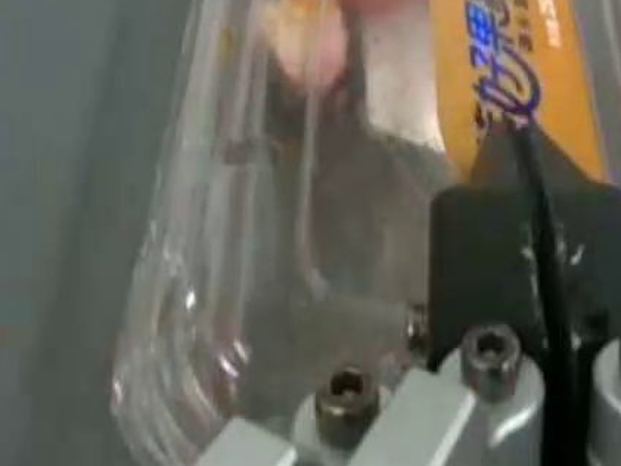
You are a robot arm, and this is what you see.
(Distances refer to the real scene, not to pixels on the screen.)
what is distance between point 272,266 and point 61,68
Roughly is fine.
~0.05 m
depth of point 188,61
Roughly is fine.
~0.16 m
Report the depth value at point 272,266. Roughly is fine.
~0.16 m
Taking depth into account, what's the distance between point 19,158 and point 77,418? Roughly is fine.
~0.04 m
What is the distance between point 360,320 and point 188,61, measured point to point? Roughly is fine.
~0.06 m
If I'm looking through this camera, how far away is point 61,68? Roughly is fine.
~0.14 m
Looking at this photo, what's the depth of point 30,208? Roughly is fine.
~0.13 m
